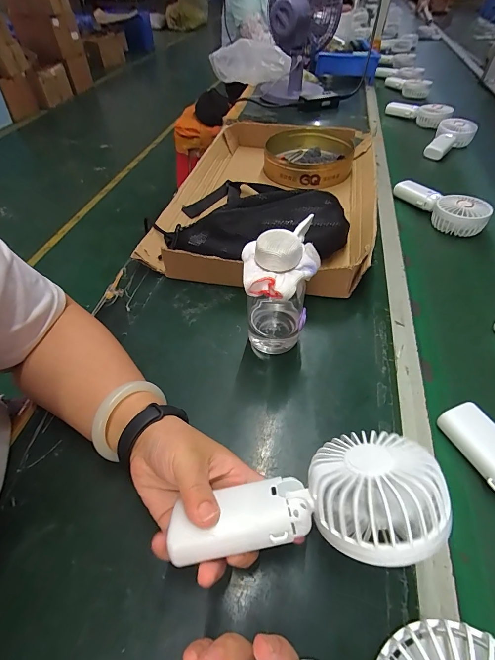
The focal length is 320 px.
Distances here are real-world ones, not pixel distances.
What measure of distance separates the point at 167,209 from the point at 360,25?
1.69 metres

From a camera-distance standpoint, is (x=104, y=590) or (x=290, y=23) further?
(x=290, y=23)

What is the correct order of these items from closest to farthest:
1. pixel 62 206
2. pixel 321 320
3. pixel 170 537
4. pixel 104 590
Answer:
pixel 170 537, pixel 104 590, pixel 321 320, pixel 62 206

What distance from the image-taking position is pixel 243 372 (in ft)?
1.28

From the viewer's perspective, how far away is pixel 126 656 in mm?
232

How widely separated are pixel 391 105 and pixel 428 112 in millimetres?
112

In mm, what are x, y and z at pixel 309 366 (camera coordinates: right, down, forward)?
(74, 44, 386)

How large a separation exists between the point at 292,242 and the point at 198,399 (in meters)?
0.20

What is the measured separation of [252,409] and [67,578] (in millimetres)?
212

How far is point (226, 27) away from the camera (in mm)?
1311

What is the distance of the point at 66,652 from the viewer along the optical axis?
233 mm

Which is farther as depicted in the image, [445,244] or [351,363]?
[445,244]

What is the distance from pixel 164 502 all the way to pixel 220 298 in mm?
281

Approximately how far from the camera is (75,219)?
5.920 feet

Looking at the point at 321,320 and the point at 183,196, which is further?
the point at 183,196

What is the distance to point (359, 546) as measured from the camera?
0.632 feet

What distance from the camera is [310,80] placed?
1.04 meters

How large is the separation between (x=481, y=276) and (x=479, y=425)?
30.2 centimetres

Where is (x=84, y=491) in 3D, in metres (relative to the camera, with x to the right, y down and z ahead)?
(-0.154, 0.153, 0.306)

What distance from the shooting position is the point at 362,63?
1.04 metres

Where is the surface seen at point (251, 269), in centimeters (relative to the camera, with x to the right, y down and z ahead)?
(0.4, -5.9, 31.7)

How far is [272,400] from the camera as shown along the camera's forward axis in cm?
36.6

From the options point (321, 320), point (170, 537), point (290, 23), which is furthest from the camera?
point (290, 23)
